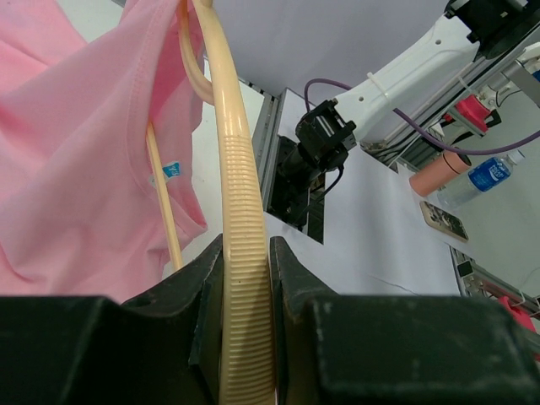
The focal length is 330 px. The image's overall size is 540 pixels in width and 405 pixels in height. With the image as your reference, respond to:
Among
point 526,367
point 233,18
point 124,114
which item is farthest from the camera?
point 233,18

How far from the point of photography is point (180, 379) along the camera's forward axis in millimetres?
69

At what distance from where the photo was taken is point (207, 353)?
0.283 ft

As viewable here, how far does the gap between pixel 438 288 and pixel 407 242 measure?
0.109m

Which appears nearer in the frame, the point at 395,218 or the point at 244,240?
the point at 244,240

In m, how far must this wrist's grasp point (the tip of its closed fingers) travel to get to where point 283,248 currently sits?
0.027

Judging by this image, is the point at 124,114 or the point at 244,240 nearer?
the point at 244,240

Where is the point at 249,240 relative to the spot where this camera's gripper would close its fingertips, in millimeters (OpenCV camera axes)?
(0, -5, -35)

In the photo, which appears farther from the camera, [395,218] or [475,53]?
[395,218]

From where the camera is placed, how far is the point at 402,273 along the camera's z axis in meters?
0.629

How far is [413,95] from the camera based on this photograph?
0.472 metres

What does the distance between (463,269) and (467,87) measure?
0.398 metres

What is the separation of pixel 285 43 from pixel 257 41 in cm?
6.0

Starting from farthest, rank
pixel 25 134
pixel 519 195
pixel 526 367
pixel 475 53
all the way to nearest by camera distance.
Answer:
pixel 519 195, pixel 475 53, pixel 25 134, pixel 526 367

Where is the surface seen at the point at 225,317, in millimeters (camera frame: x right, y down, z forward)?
(-12, 36, 106)

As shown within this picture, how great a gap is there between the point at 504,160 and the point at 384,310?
0.936 meters

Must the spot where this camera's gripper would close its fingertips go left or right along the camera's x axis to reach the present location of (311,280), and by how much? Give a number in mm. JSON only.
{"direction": "right", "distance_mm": 19}

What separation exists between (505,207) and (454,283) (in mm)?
1501

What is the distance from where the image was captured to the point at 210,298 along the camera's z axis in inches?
3.70

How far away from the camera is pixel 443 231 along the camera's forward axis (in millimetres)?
808

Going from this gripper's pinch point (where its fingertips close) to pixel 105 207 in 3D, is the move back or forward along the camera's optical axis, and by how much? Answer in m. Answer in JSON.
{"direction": "forward", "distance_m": 0.144}

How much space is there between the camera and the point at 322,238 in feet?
1.834

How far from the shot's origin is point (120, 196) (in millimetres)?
291

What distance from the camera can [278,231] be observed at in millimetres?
508

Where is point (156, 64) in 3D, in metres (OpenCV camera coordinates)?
(-0.070, -0.093, 0.217)

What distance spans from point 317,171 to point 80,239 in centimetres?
36.2

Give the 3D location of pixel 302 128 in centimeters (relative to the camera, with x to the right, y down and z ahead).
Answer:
(5.9, -11.7, 50.4)
